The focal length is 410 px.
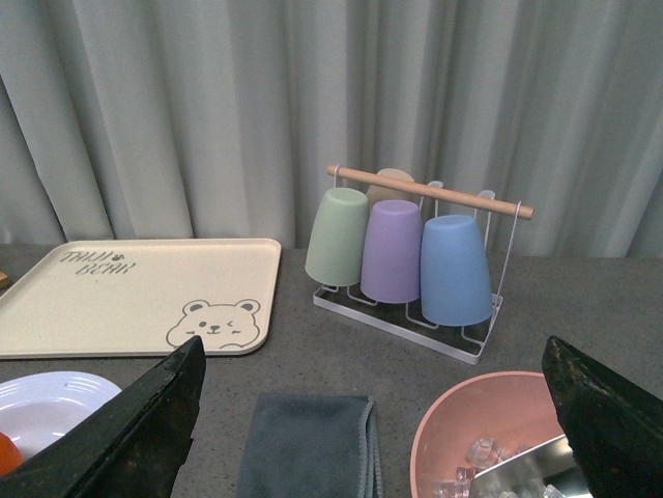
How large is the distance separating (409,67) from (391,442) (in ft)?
1.61

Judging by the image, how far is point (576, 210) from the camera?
68.5 cm

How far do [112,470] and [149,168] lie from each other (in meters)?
0.65

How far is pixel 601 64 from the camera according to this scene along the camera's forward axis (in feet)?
1.84

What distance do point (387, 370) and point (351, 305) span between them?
11.6 cm

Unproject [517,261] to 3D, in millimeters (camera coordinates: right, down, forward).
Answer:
(303, 13, 671)

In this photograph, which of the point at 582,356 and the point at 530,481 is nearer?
the point at 582,356

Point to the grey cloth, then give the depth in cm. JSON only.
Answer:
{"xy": [309, 447], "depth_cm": 37.2}

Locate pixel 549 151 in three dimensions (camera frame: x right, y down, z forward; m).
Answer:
(0.339, -0.159, 0.638)

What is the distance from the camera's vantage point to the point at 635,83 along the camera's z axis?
1.924ft

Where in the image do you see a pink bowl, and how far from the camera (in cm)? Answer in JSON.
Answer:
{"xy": [487, 437], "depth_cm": 34.5}

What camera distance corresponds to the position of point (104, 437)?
0.07 meters

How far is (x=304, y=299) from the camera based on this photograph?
581 mm

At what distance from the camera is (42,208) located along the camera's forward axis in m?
0.68

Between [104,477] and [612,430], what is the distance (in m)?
0.09

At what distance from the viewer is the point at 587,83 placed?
1.882 feet

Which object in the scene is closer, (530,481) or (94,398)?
(530,481)

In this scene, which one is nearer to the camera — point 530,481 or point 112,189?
point 530,481

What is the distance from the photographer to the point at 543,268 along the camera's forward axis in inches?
25.76
